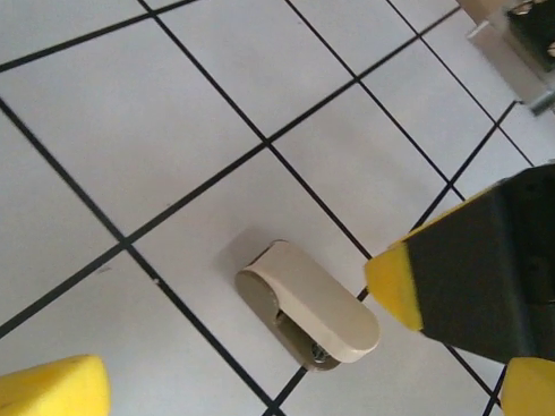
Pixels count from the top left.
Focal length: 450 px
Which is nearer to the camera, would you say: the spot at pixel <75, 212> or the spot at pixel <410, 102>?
the spot at pixel <75, 212>
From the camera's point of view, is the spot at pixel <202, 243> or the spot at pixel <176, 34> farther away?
the spot at pixel <176, 34>
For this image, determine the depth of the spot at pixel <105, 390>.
about 9.5 cm
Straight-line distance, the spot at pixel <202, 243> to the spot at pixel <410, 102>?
about 20.1 cm
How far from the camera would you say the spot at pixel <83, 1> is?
about 24.8 cm
